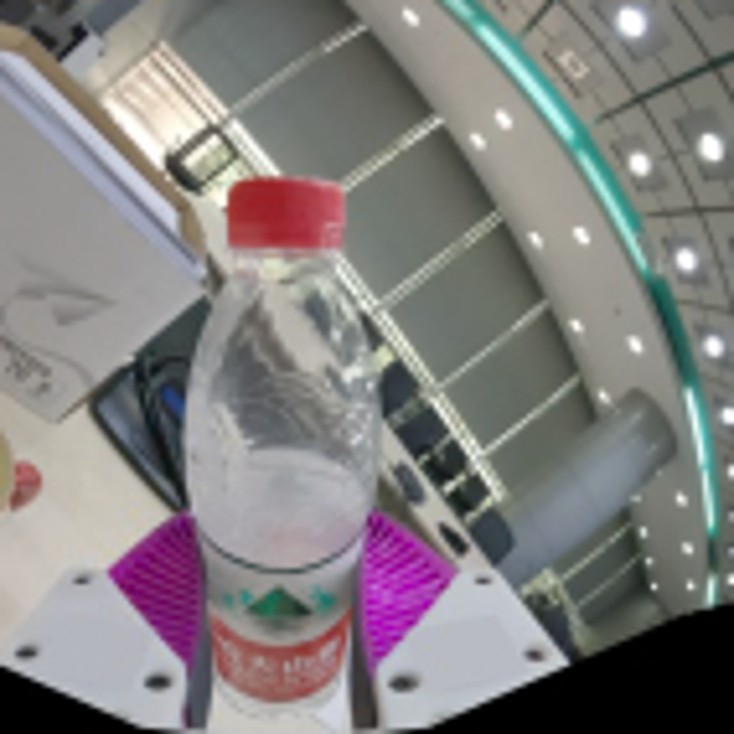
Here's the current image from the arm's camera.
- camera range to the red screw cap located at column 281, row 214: 0.09 metres.
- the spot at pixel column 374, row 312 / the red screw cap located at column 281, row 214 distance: 5.25 metres.
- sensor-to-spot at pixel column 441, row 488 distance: 6.07 metres.
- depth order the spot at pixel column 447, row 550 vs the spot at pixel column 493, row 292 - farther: The spot at pixel column 493, row 292.
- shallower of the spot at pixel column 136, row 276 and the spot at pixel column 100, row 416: The spot at pixel column 136, row 276.
